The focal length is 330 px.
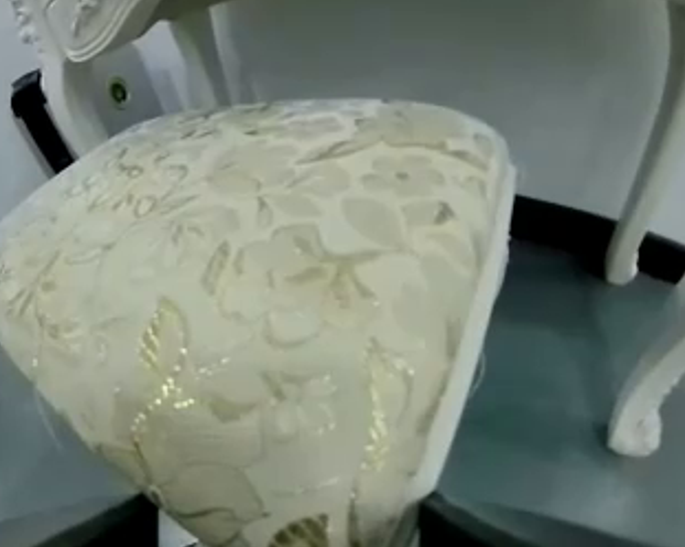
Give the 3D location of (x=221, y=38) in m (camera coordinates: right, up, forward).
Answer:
(-0.263, 0.567, 0.697)

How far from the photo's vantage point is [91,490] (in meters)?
0.387

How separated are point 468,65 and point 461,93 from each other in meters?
0.057

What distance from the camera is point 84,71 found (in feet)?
1.398

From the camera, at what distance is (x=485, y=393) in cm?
50.2

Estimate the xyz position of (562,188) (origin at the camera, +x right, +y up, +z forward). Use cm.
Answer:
(46.6, 18.9, 66.7)

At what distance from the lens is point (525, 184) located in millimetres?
699

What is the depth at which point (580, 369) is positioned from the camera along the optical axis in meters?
0.516

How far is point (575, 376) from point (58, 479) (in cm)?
94.3

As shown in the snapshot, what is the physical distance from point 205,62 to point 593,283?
96.9 cm

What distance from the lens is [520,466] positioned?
1.355ft

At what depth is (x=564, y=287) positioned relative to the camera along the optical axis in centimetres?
64.8

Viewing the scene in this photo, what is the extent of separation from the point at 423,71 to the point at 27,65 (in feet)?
3.608

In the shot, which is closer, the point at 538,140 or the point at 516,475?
the point at 516,475

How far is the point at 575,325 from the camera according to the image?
582 millimetres

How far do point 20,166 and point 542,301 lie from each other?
1435 mm

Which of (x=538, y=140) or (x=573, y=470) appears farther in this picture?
(x=538, y=140)

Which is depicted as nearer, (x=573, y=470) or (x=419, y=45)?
(x=573, y=470)

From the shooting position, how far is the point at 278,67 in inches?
28.98

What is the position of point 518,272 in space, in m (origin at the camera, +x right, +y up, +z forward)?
(0.373, 0.010, 0.688)

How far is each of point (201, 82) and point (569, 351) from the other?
37.31 inches
